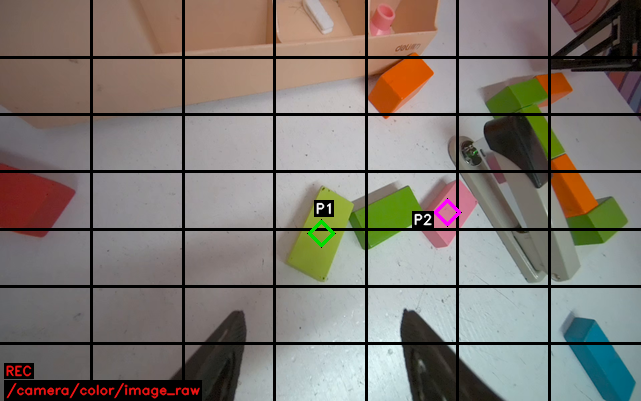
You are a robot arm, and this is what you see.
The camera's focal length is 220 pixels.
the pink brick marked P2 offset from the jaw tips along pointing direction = 0.11 m
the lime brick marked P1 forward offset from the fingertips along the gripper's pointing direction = 0.07 m
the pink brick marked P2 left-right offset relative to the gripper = right by 0.11 m
